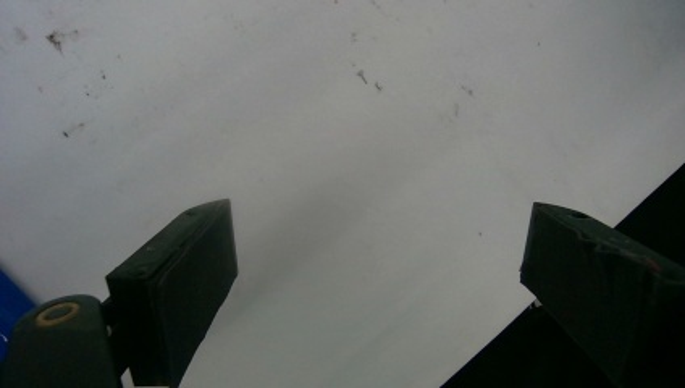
For this image, determine the depth of the point at (238, 16). Its depth is about 17.2cm.
From where this photo was taken, how far away is the point at (25, 243)? Around 15.8cm.
depth from camera for the point at (105, 183) Close to 16.4cm.
40cm: is the point at (532, 83) farther than that from the camera? True or false? false
